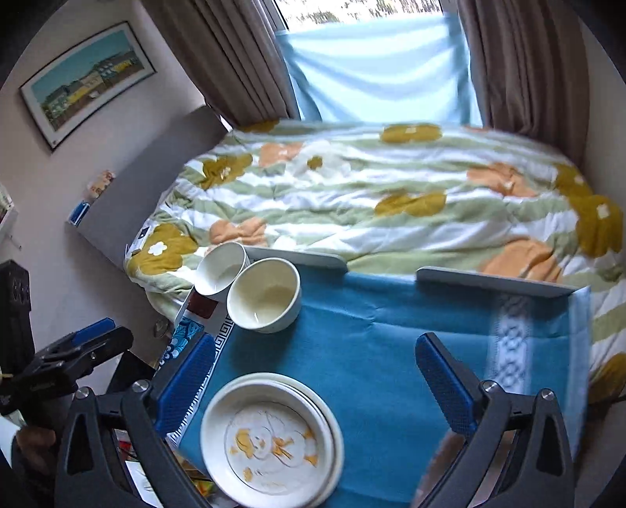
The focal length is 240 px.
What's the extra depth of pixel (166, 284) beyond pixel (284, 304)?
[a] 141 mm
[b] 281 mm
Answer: [b] 281 mm
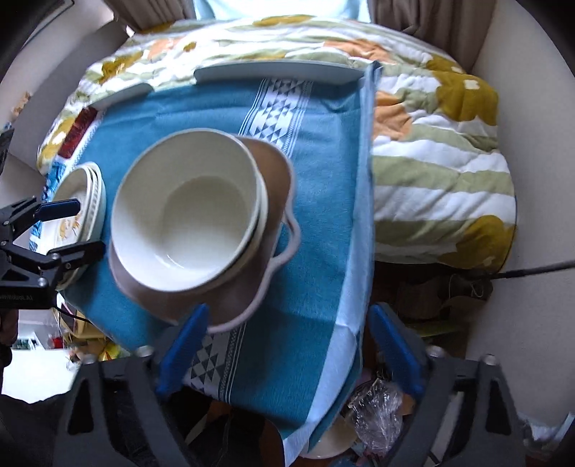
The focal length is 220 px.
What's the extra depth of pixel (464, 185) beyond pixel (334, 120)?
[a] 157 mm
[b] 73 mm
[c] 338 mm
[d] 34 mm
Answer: [a] 157 mm
